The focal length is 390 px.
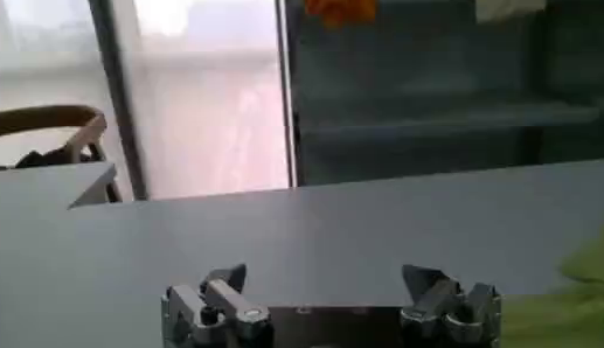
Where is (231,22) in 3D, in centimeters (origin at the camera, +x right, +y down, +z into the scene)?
(-27.4, -59.1, 150.9)

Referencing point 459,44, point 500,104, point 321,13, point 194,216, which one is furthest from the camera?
point 459,44

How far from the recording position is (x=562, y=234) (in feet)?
1.345

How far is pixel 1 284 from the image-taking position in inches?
15.17

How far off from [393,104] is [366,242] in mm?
967

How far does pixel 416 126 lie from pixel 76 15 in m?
1.357

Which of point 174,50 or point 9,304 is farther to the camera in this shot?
point 174,50

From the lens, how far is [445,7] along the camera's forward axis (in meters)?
1.340

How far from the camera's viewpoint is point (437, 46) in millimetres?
1389

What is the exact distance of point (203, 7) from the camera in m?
1.489

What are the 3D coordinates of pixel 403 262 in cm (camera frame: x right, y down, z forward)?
(10.1, 8.8, 38.2)

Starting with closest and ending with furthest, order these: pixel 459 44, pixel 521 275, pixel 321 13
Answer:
pixel 521 275
pixel 321 13
pixel 459 44

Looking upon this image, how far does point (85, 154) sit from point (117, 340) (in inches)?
48.49

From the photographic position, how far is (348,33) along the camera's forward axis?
1.351 m

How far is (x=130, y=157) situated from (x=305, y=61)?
34.60 inches

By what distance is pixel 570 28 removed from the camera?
1.238 metres

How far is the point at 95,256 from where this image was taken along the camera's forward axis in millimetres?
426

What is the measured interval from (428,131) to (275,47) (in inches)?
29.29

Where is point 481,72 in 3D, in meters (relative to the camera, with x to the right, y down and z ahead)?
(0.671, -0.377, 1.436)

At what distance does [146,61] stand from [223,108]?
0.355 m

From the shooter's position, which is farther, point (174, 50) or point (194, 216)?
point (174, 50)

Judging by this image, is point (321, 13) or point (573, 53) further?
point (573, 53)

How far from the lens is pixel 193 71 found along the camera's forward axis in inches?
61.92
